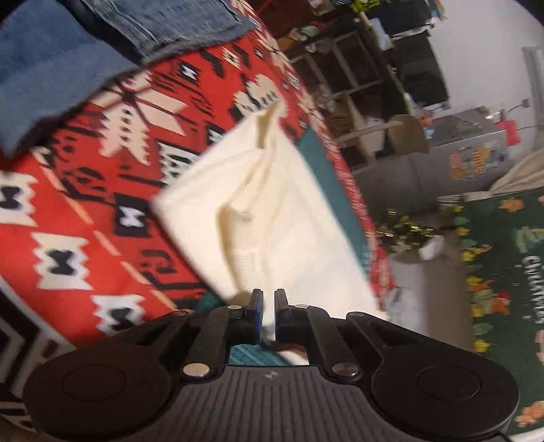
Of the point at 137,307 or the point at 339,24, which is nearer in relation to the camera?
the point at 137,307

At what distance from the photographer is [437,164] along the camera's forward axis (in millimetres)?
1473

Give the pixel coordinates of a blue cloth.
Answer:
(44, 78)

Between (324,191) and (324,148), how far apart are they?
0.104 metres

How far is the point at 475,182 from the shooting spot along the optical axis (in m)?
1.400

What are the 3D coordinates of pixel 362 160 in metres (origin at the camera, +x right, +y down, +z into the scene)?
(0.674, -0.565, 1.738)

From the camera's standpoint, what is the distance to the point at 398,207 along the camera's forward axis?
1846mm

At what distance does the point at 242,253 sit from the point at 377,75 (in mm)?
1994

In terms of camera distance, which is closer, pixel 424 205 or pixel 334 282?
pixel 334 282

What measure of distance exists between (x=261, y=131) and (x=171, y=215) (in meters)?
0.146

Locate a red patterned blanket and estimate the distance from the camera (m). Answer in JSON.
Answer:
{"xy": [85, 203], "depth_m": 0.106}

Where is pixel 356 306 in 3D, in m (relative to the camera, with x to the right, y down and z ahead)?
(0.132, 0.108, 0.369)

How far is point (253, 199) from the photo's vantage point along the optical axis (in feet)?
0.677

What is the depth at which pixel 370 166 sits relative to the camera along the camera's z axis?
53.02 inches

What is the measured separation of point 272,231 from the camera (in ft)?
0.717

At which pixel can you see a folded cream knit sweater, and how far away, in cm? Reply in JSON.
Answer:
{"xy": [272, 211], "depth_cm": 22.2}

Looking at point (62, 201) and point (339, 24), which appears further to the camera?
point (339, 24)

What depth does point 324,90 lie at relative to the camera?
1604mm

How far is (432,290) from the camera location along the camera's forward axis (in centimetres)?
134.5

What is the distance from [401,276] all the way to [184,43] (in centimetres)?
177.4

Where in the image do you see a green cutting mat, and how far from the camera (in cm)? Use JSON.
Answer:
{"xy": [326, 169], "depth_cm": 40.1}
